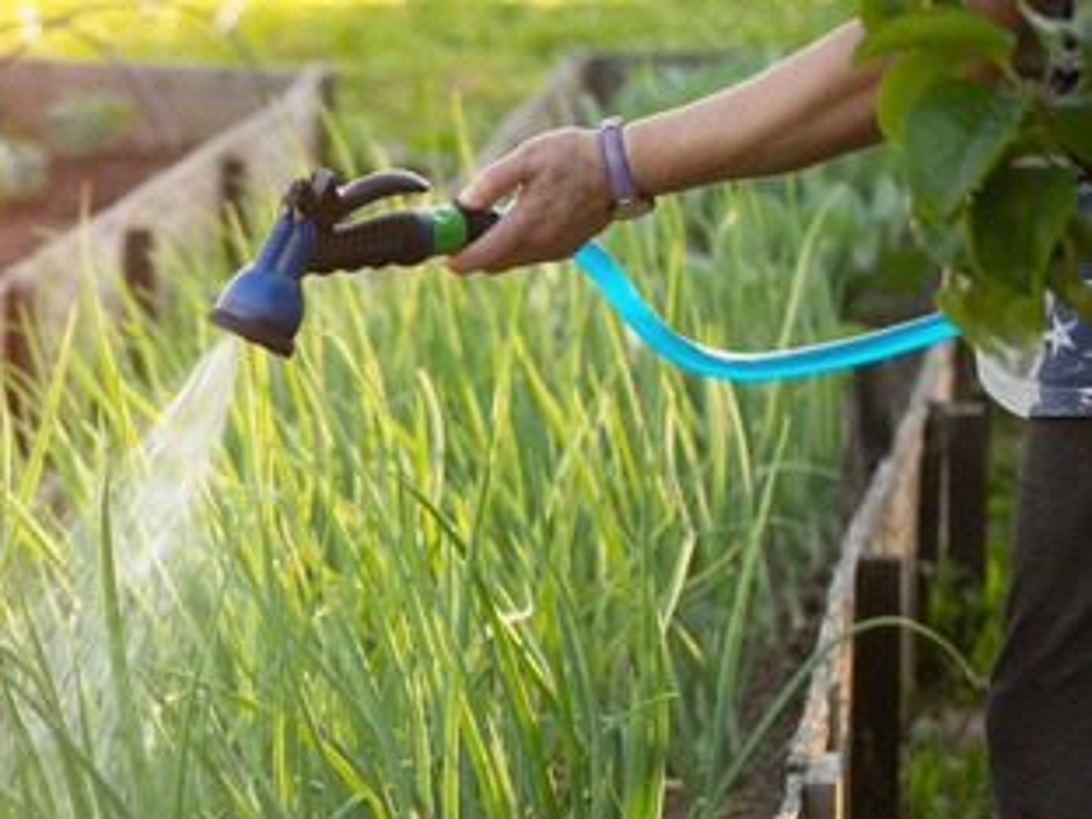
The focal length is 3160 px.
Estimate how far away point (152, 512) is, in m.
2.447
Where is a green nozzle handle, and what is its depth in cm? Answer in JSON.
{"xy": [400, 239], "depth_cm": 215.4}
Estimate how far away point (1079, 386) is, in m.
1.981
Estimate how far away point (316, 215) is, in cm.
214.0
